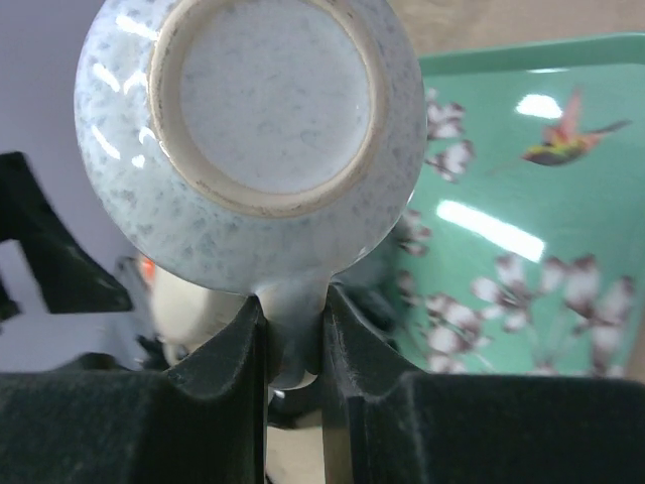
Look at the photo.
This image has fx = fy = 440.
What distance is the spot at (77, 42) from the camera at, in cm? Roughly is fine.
Close to 54 cm.
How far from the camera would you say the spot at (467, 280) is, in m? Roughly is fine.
It's roughly 0.31 m from the lens.
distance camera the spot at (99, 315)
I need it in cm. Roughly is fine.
74 cm, roughly.
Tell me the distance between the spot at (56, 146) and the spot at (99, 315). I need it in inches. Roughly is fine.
My estimate is 12 in.
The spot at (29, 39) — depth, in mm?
507 mm, roughly.
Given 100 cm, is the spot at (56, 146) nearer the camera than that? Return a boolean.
true
